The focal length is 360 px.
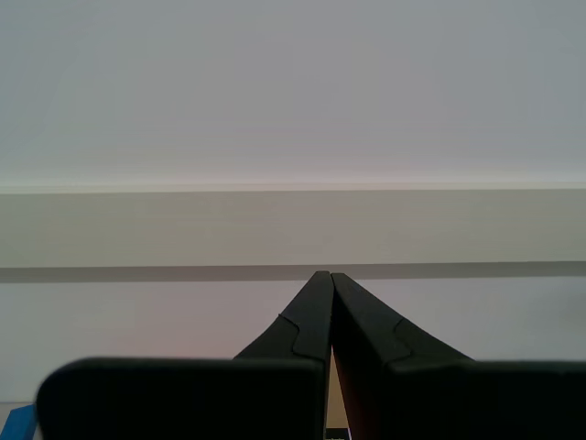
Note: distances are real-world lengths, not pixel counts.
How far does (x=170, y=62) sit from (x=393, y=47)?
24.1 centimetres

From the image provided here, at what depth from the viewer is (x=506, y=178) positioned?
1.440 ft

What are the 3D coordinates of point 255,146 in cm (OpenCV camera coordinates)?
(-4.3, -8.7, 42.7)

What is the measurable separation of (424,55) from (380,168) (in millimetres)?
130

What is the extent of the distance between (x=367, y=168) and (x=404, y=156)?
0.045 m

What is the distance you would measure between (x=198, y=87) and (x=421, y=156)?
270 millimetres

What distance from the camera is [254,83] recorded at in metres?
0.400

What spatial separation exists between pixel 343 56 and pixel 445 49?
0.358ft

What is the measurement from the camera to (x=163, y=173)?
17.33 inches

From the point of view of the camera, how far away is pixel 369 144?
1.396 feet

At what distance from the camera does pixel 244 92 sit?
1.323 feet

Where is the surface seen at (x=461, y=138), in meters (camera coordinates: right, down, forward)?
(0.199, -0.095, 0.423)

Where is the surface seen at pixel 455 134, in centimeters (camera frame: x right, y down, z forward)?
(19.0, -10.0, 42.0)

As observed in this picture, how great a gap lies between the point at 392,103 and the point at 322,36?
0.346 ft

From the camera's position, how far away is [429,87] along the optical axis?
0.400 metres

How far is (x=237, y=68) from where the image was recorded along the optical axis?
393 mm

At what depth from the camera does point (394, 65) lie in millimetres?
392

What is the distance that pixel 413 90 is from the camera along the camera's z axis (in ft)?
1.317
